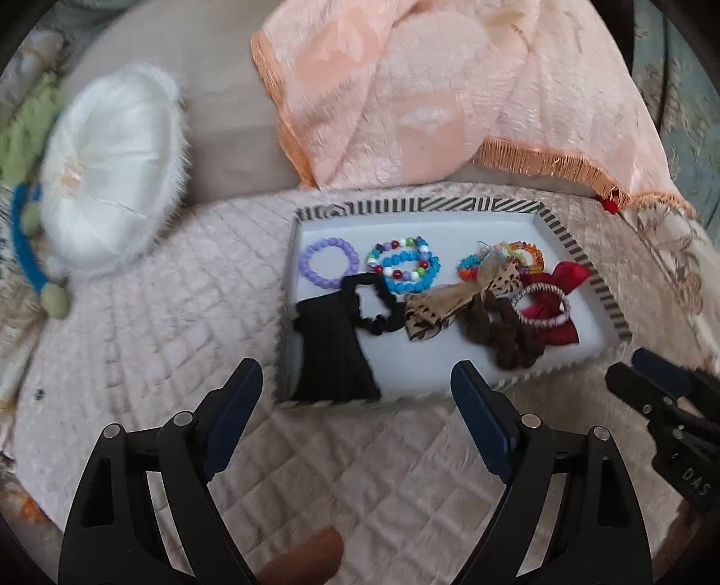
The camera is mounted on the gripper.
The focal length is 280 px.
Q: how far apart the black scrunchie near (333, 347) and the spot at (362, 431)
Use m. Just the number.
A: 0.066
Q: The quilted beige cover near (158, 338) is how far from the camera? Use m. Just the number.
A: 0.248
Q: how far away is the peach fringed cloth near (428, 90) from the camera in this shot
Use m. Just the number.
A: 0.307
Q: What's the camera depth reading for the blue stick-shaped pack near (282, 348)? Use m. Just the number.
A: Can't see any blue stick-shaped pack.
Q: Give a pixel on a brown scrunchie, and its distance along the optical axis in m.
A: (500, 329), 0.207 metres
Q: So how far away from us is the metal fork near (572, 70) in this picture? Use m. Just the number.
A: Metal fork not visible.
